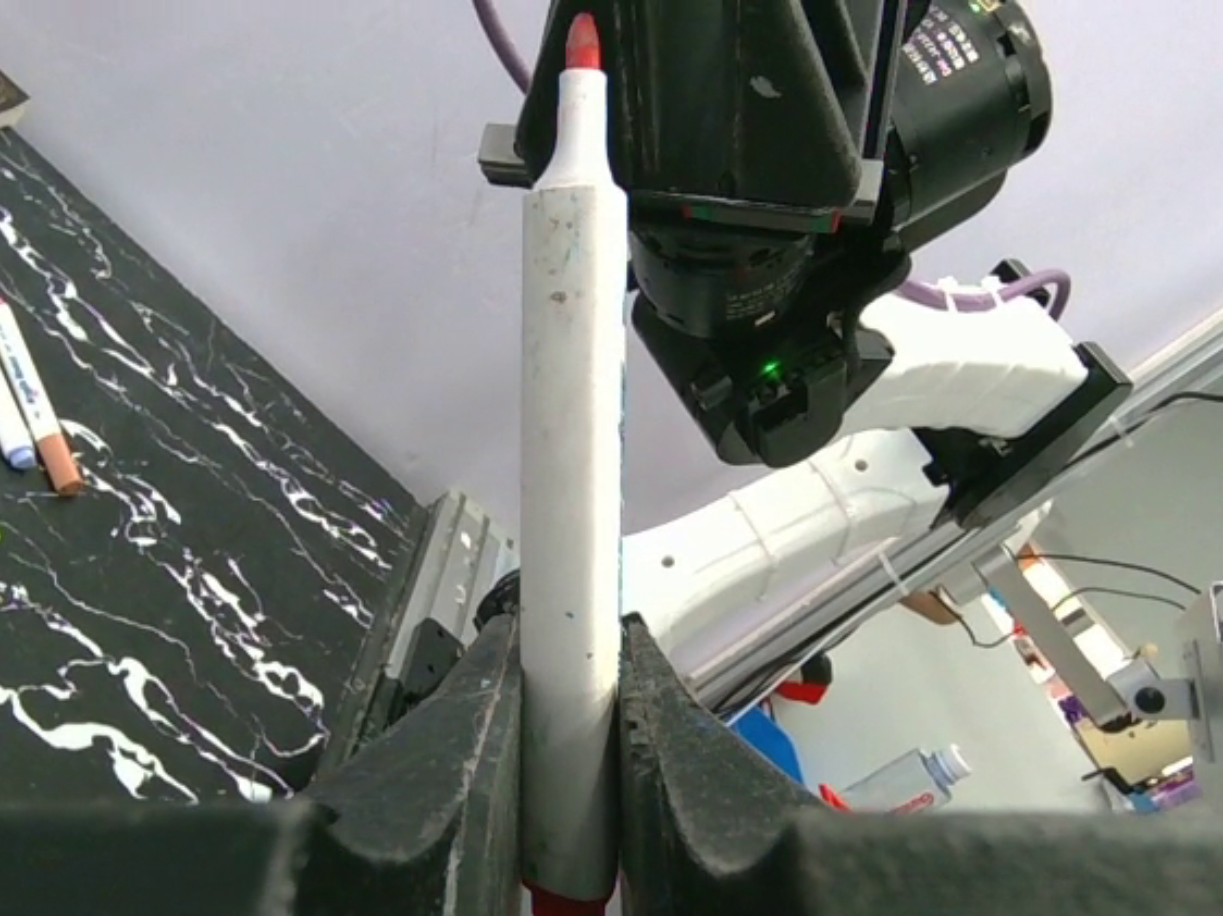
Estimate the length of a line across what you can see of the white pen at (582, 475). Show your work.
Actual size ≈ 1.1 cm
Opposite edges: (524, 474), (619, 476)
Size in pixels = √((619 − 524)² + (476 − 474)²) = 95 px
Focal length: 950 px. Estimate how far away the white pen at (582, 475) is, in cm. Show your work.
Distance = focal length × actual size / size in pixels = 950 × 1.1 / 95 = 11.0 cm
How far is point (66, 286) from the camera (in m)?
0.56
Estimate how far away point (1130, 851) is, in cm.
3.3
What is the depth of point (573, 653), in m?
0.11
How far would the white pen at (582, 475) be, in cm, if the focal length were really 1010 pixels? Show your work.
Distance = focal length × actual size / size in pixels = 1010 × 1.1 / 95 = 11.7 cm
